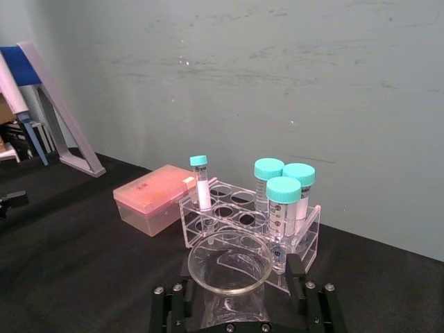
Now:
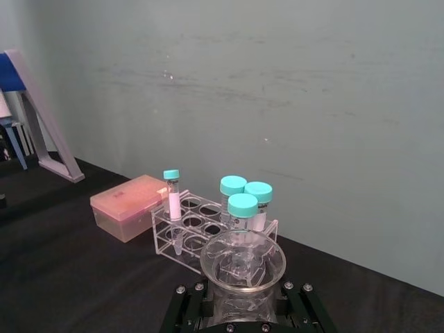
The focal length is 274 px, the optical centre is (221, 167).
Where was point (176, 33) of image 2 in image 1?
[190, 15]
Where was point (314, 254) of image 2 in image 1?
[361, 243]
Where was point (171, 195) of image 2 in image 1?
[199, 183]
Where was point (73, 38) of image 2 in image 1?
[85, 31]
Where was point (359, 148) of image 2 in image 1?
[399, 124]
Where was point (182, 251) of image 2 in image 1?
[215, 242]
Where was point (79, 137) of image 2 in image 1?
[98, 132]
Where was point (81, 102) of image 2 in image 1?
[97, 97]
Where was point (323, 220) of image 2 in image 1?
[358, 205]
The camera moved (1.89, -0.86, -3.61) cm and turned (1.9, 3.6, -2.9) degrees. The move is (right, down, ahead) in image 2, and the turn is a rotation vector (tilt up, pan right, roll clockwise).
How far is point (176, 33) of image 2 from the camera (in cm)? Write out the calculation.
In image 1: (190, 15)
Lens distortion: small
Without the rotation = (190, 15) rotated by (-1.9, -3.6, 2.9) degrees = (181, 24)
Disparity in y = 24 - 33 = -9 px, too small to triangulate
Depth ~ 76.7 cm
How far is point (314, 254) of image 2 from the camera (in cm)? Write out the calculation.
In image 1: (361, 243)
Lens distortion: small
Without the rotation = (361, 243) rotated by (-1.9, -3.6, 2.9) degrees = (337, 257)
Disparity in x = 337 - 314 = 23 px
Pixels from centre = 337 - 221 = 116 px
Depth = (focal length * move right - pixels from centre * move ahead) / disparity = (274 * 1.89 - 116 * (-3.61)) / 23 = (517.86 - (-418.76)) / 23 = 936.62 / 23 = 40.7 cm
